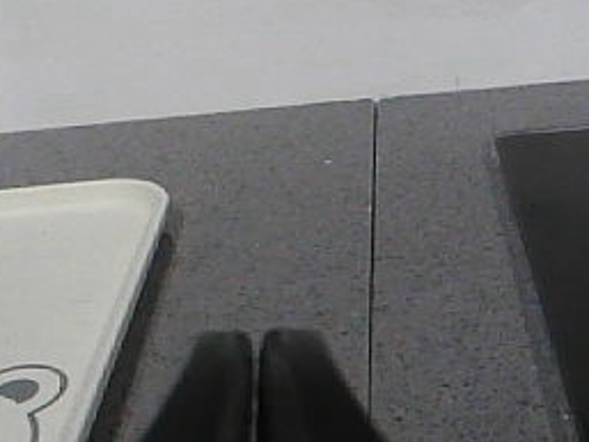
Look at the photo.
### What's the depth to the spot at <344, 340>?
16.4 inches.

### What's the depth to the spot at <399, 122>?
25.0 inches.

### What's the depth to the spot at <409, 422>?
14.4 inches.

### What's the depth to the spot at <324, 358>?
4.5 inches.

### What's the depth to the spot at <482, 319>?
16.6 inches.

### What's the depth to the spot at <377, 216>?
20.4 inches.

